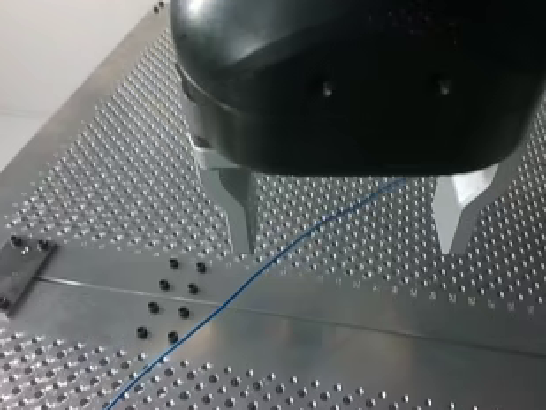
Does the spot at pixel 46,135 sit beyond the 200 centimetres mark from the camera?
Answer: No.
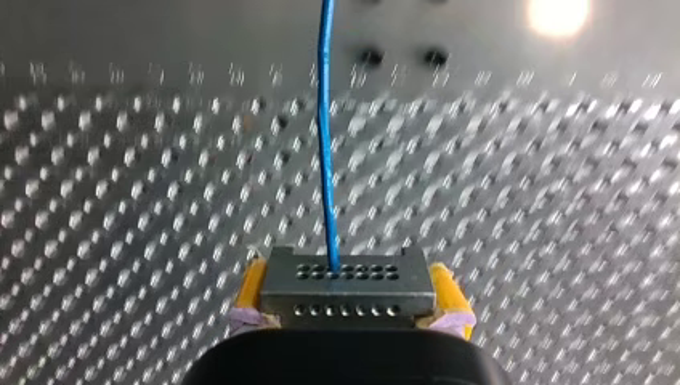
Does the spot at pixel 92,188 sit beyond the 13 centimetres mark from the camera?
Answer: Yes.
